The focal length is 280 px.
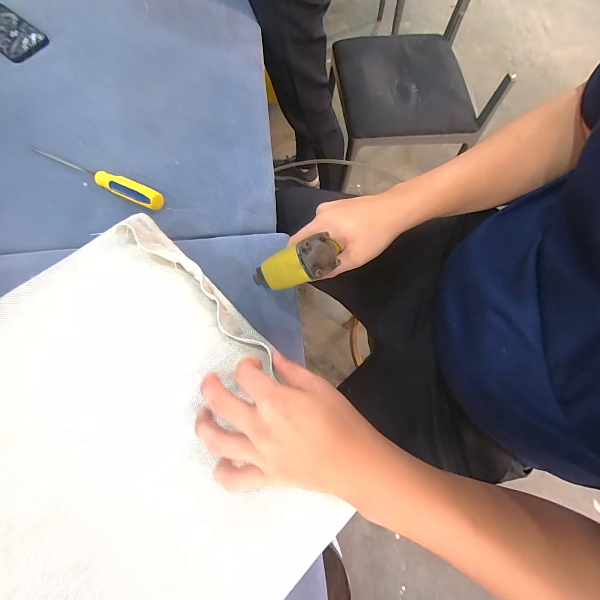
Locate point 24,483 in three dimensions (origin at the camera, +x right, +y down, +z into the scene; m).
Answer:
(-0.268, 0.178, 0.273)

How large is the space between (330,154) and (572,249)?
2.956ft

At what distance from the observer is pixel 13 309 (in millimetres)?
319

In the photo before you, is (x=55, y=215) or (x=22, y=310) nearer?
(x=22, y=310)

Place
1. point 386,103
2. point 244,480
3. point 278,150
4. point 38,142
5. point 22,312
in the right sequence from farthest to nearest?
1. point 278,150
2. point 386,103
3. point 38,142
4. point 22,312
5. point 244,480

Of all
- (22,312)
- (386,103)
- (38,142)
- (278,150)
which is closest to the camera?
(22,312)

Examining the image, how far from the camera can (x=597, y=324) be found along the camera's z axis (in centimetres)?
21.4

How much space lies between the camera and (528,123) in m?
0.321

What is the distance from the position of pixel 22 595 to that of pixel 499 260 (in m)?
0.555

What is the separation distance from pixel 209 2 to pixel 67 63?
31.8 cm

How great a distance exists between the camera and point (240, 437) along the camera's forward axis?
0.250m

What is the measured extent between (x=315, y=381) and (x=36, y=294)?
336mm

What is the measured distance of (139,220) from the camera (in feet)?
1.221

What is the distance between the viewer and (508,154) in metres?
0.315

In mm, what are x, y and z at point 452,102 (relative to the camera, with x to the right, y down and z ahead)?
(538, -695, 989)

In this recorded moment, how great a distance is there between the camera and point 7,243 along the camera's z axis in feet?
1.423

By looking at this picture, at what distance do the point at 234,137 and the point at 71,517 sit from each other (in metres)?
0.550

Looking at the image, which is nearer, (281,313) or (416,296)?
(281,313)

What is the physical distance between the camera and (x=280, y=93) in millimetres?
744

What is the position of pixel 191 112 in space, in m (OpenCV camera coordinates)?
(-0.195, -0.336, 0.505)

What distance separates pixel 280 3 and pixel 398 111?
0.562m

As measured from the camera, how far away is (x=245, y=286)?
39.3cm

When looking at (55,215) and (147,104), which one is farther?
(147,104)
